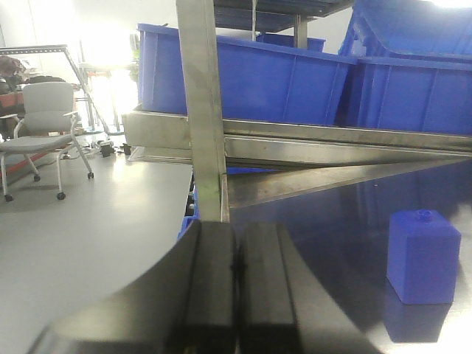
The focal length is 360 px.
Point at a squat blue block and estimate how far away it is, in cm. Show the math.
Location: (422, 254)
Edge pixels: (420, 304), (426, 210)
Size in the image = √((426 - 420)² + (304 - 210)²) = 94 px
True size ≈ 8.0 cm
Distance = focal length · true size / size in the image = 360 · 8.0 / 94 = 30.6 cm
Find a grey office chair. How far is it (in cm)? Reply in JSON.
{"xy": [40, 125], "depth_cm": 273.3}
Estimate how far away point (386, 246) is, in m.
0.41
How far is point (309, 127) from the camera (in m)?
0.74
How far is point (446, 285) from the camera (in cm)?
30.7
